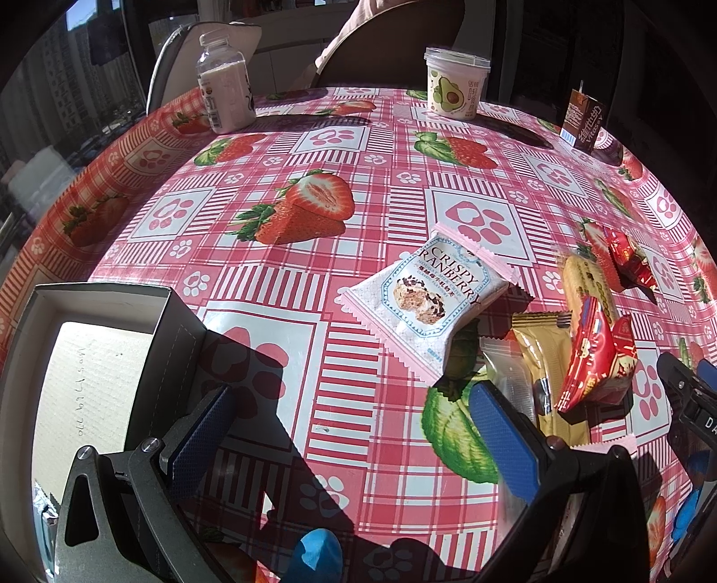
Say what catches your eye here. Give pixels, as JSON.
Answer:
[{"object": "yellow biscuit packet", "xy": [582, 280]}, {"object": "open dark box", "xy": [93, 358]}, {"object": "milk bottle", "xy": [223, 85]}, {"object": "avocado yogurt tub", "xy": [455, 83]}, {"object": "gold packet", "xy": [544, 358]}, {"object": "red packet", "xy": [582, 358]}]

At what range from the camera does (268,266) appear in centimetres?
19.2

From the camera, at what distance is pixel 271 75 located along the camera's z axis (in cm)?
61.7
